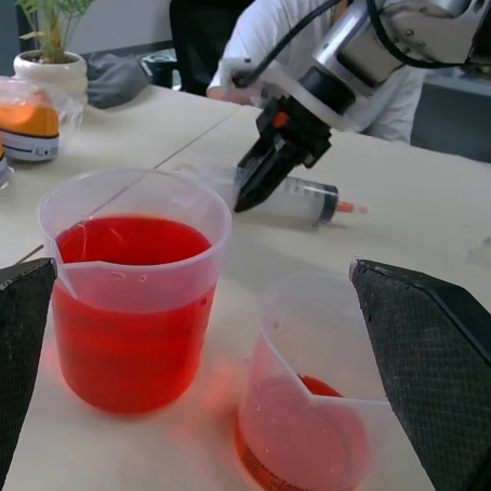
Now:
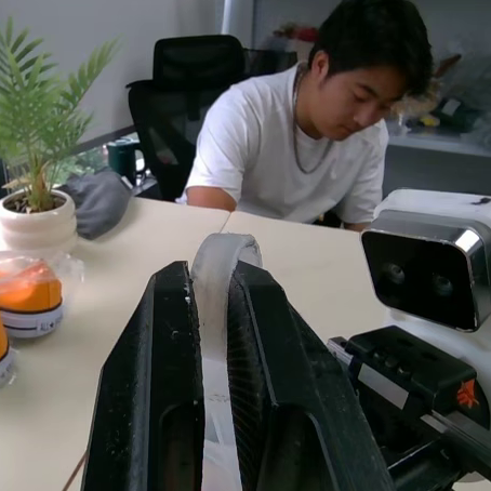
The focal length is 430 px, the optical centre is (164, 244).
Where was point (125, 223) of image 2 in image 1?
[137, 102]
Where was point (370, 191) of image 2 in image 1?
[399, 121]
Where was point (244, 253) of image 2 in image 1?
moved
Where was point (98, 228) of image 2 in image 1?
[109, 98]
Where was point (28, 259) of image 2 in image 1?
[29, 85]
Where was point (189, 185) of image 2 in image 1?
[211, 86]
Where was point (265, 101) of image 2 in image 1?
[301, 7]
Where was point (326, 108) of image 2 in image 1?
hidden
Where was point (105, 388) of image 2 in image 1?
on the gripper
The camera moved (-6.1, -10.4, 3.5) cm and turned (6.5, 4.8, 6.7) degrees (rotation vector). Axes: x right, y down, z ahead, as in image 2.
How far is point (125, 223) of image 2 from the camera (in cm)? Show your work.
Match in image 1: (137, 102)
Lens distortion: small
Without the rotation = (137, 102) rotated by (-6.5, -4.8, -6.7) degrees = (89, 159)
Parallax in y = 159 - 223 = -64 px
Pixels from centre = 159 - 244 = -85 px
Depth = (focal length × move down - pixels from centre × move ahead) / parallax = (430 × (-10.4) - (-85) × 3.5) / (-64) = (-4472 - (-297.5)) / (-64) = -4174.5 / (-64) = 65.2 cm
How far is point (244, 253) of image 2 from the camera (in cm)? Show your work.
Match in image 1: it moved, so can't triangulate
Estimated depth ≈ 9.5 cm
